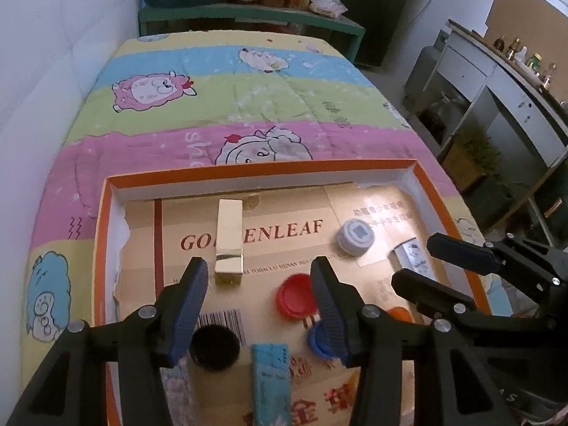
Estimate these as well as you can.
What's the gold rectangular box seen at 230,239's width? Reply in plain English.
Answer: Close to 1.8cm.
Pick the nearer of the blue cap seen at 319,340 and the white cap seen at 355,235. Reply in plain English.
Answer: the blue cap
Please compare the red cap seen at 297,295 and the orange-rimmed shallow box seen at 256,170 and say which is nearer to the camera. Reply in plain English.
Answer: the red cap
